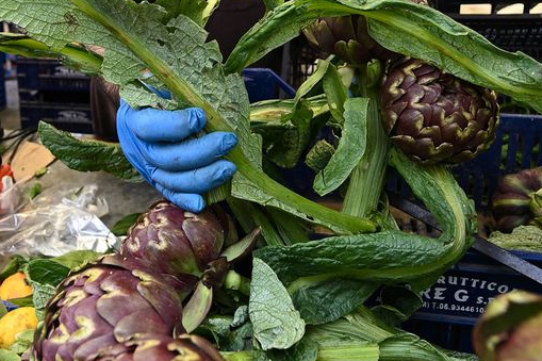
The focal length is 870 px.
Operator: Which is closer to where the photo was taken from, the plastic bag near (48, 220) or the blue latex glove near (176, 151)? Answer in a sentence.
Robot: It looks like the blue latex glove is nearer.
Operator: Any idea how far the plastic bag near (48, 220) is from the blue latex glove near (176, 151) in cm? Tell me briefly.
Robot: Approximately 39.8 centimetres.
